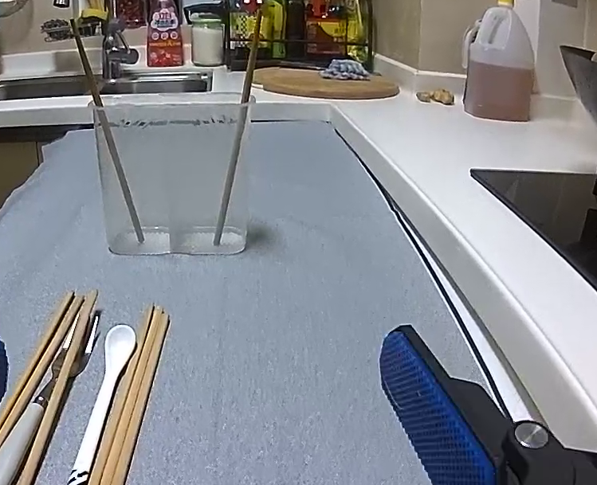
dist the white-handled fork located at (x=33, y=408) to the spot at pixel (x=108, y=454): 6.0 centimetres
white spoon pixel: (x=97, y=416)
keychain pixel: no keychain in this image
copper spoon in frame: 0
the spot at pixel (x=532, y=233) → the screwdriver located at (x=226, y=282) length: screwdriver not found
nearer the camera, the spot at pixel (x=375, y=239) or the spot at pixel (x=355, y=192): the spot at pixel (x=375, y=239)
